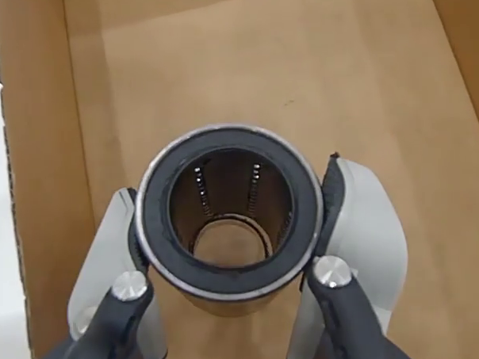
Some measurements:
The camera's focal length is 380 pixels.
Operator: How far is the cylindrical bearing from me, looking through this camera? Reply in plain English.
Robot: The camera is separated from the cylindrical bearing by 4.0 inches.
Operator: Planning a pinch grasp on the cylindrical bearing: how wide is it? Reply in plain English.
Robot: The cylindrical bearing measures 2.1 inches across.
